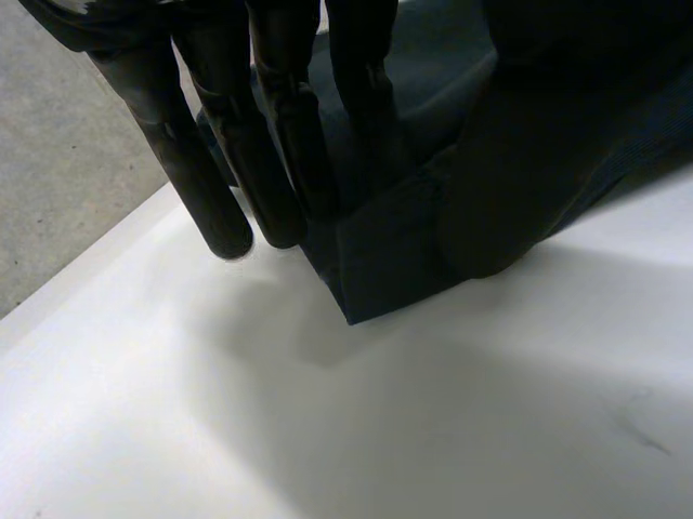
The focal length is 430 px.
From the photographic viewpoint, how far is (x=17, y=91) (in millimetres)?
419

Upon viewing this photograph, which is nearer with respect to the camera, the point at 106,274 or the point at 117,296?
the point at 117,296

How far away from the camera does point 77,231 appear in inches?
18.16

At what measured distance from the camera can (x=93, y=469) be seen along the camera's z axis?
0.429ft

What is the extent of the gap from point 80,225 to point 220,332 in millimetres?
398

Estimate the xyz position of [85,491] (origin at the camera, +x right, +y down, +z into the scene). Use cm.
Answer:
(-7.8, 6.8, 12.5)

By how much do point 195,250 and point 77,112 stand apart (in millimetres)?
331

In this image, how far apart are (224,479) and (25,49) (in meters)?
0.51

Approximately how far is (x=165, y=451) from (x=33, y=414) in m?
0.11

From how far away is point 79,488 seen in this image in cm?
12.7

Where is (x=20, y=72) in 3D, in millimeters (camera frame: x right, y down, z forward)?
(-325, -189, 419)

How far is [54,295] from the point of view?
1.178 feet

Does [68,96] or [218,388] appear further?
[68,96]

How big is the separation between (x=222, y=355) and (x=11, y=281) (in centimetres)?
41.2

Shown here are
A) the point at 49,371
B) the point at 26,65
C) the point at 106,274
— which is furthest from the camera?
the point at 26,65

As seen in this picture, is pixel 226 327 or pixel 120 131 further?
pixel 120 131

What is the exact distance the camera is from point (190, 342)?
162 millimetres

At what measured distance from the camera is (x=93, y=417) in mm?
155

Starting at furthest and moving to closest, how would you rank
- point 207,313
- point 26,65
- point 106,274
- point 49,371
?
point 26,65 > point 106,274 > point 49,371 > point 207,313

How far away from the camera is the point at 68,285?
1.173 feet

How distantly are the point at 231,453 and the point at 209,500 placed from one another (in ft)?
0.04

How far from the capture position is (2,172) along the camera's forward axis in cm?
41.6

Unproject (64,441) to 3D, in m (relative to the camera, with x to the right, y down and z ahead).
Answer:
(-0.103, 0.065, 0.154)
